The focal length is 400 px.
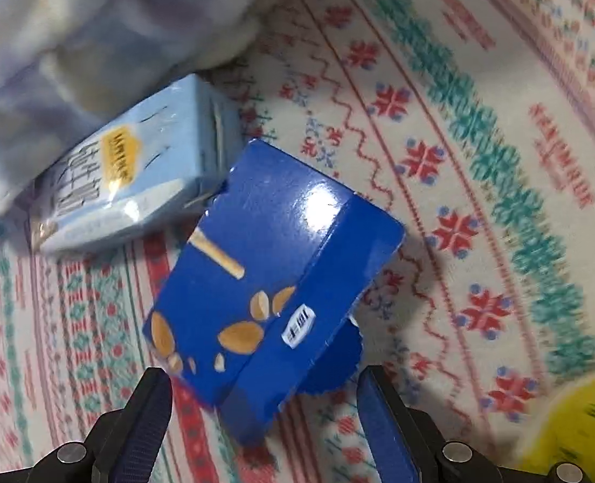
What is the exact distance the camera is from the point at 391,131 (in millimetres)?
143

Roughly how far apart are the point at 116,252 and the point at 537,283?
0.612 ft

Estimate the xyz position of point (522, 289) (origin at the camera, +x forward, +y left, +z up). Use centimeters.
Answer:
(11.3, -7.1, -1.4)

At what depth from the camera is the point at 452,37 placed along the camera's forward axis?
0.14 m

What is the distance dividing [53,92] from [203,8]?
7.5 cm

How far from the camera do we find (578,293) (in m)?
0.10

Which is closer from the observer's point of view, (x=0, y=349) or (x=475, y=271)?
(x=475, y=271)

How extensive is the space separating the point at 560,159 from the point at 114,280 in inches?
7.98

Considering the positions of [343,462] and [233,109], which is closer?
[343,462]

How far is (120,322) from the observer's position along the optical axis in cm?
18.2

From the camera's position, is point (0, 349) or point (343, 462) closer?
point (343, 462)

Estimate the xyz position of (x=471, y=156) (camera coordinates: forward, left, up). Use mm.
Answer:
(128, -60, 30)

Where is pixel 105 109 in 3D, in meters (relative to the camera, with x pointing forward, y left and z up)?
(0.158, 0.084, 0.060)

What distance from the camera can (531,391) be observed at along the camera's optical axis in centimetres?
10.4

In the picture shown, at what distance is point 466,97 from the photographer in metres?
0.13

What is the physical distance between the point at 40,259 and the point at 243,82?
0.17 metres

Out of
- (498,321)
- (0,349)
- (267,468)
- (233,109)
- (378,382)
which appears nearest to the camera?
(378,382)

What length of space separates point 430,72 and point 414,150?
34 mm

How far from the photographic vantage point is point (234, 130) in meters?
0.16

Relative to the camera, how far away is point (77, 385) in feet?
0.62

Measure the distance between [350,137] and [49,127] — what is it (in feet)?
0.44

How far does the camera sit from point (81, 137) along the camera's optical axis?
0.17 m

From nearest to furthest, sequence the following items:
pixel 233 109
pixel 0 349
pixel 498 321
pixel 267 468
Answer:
pixel 498 321
pixel 267 468
pixel 233 109
pixel 0 349
